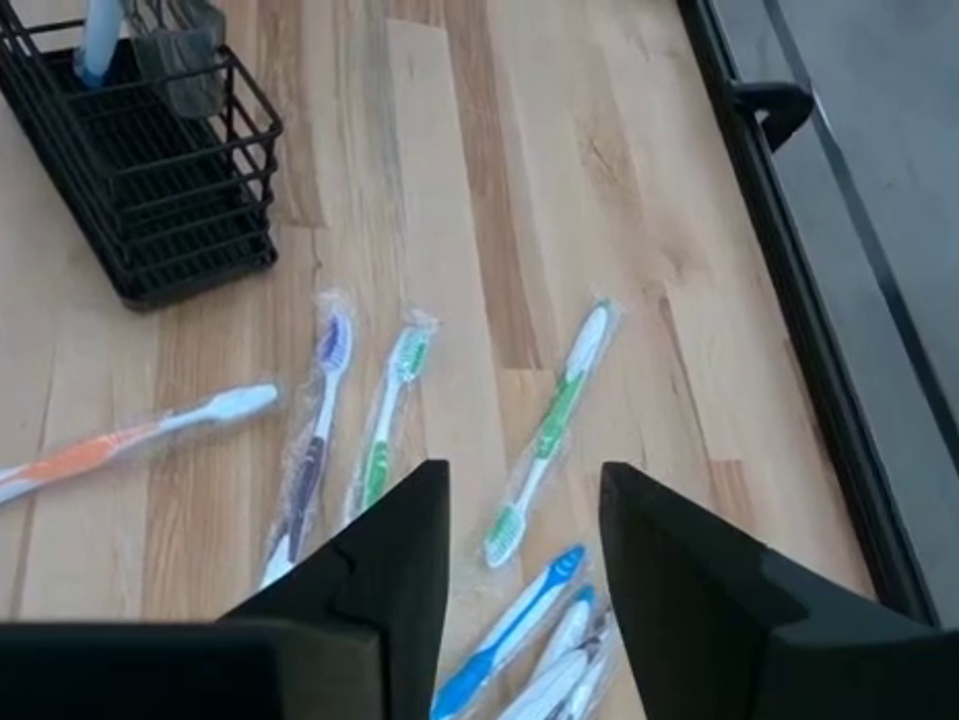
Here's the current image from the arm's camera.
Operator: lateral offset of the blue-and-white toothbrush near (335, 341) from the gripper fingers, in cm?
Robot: Left 7.5 centimetres.
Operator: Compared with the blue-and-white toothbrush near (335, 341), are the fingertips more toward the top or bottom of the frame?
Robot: Bottom.
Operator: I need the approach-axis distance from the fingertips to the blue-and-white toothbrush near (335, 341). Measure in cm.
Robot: 22.6 centimetres.
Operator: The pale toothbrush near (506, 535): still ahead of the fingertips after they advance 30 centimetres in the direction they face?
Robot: No.
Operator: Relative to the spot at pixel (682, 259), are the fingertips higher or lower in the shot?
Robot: Lower.
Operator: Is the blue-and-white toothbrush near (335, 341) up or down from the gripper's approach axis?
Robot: Down.
